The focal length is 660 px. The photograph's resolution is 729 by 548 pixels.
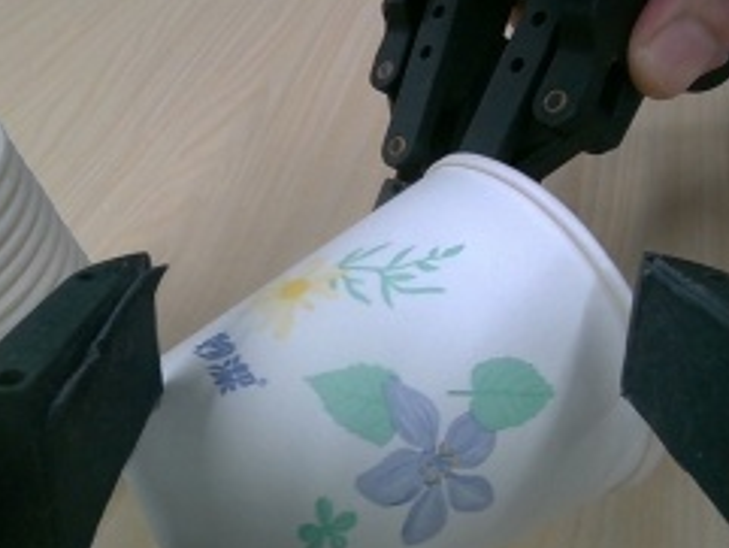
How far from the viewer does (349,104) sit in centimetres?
33.7

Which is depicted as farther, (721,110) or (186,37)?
(186,37)

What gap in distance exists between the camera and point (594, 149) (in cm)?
14.4

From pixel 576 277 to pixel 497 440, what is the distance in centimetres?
2.6

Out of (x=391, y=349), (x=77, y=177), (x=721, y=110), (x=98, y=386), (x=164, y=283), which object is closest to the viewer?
(x=98, y=386)

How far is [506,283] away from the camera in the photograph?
0.10 meters

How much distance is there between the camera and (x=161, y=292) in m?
0.26

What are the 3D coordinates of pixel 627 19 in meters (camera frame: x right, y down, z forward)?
(0.052, -0.050, 0.131)

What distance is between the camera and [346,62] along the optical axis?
36.8 centimetres

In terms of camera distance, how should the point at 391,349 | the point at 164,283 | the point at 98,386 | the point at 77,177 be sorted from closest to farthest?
the point at 98,386, the point at 391,349, the point at 164,283, the point at 77,177

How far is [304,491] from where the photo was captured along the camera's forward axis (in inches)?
3.44

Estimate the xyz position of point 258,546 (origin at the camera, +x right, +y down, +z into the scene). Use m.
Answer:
(-0.014, 0.036, 0.088)

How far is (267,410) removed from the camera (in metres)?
0.09

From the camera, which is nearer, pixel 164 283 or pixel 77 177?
pixel 164 283

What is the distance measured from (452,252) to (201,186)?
0.746 ft

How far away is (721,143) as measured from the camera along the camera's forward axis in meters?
0.27

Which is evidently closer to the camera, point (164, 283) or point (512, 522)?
point (512, 522)

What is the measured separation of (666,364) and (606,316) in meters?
0.01

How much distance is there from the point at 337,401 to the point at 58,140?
328mm

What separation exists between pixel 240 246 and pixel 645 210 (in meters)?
0.16

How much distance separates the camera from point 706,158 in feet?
0.88

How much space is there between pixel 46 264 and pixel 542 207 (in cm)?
13.4

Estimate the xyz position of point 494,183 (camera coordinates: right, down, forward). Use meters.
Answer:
(0.021, -0.015, 0.108)
